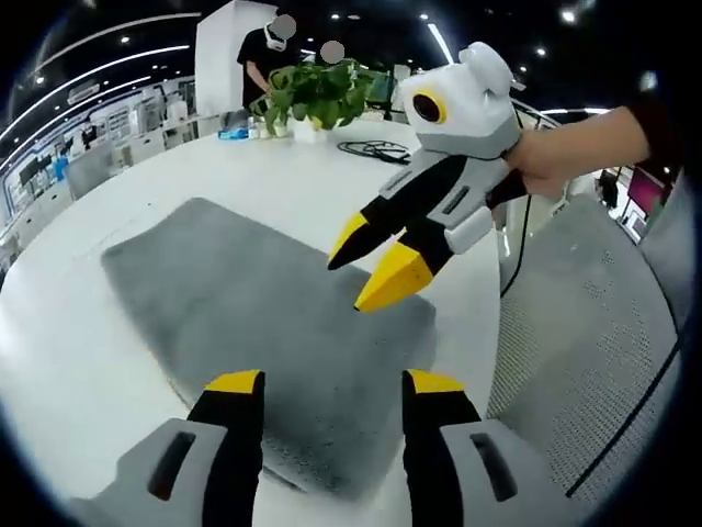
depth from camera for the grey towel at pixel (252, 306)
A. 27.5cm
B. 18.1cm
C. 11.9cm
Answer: B.
